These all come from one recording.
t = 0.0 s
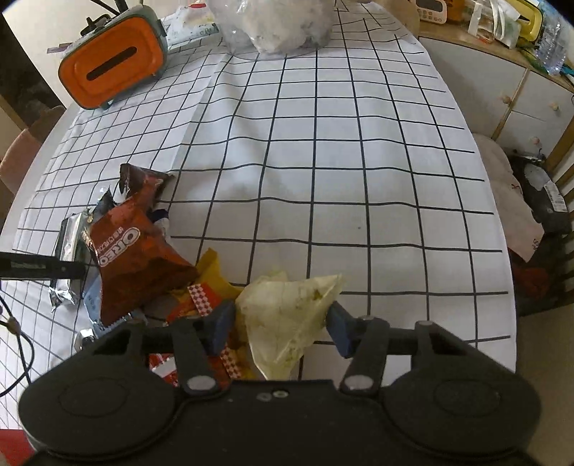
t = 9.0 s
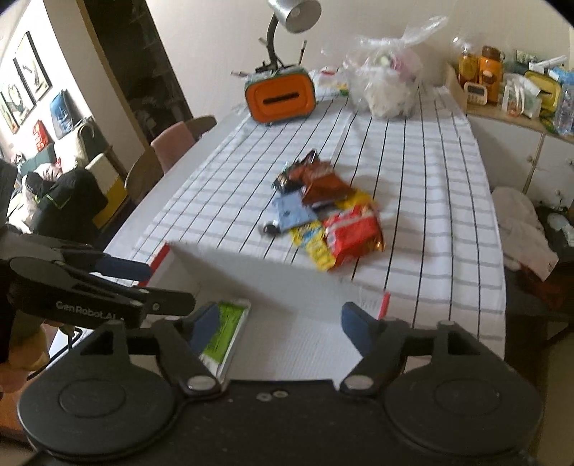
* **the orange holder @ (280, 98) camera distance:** 65.7 centimeters
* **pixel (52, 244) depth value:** 15.3 centimeters
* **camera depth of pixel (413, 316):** 29.8 centimeters
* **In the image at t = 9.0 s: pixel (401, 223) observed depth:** 39.7 centimeters
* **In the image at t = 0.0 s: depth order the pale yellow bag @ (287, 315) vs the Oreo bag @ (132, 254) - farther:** the Oreo bag
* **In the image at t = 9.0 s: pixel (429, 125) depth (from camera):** 57.0 centimeters
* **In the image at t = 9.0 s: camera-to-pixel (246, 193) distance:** 53.7 centimeters
